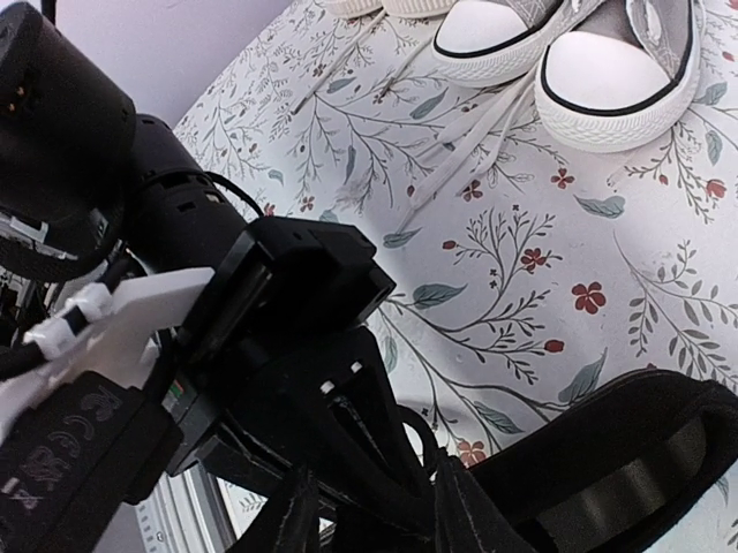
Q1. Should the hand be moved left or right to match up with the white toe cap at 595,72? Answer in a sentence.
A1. From the hand's current position, the white toe cap at 595,72 is to the right.

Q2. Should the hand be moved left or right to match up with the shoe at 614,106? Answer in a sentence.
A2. From the hand's current position, the shoe at 614,106 is to the right.

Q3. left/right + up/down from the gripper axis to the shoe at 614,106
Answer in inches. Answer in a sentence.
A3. The sideways and vertical offset from the gripper's axis to the shoe at 614,106 is 4.4 in right and 3.7 in up.

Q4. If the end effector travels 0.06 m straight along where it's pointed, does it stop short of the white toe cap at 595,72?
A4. yes

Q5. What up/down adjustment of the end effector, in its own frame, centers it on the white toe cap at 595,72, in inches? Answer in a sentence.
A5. The up/down offset of the white toe cap at 595,72 from the tool axis, in the end effector's frame, is 4.4 in up.

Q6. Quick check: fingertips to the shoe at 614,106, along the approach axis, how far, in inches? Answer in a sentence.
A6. The approach depth from the fingertips to the shoe at 614,106 is about 4.1 in.

